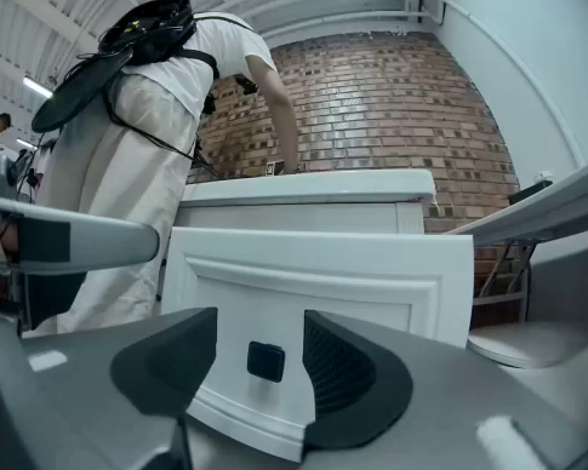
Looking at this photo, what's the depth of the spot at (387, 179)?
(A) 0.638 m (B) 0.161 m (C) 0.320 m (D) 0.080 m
(C)
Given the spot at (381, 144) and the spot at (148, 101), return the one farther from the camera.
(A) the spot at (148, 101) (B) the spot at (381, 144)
(B)
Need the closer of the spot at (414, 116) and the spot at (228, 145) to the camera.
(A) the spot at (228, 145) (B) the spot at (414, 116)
(B)
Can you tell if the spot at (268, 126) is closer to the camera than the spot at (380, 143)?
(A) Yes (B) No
(B)
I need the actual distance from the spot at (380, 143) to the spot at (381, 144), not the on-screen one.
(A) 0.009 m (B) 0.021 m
(A)
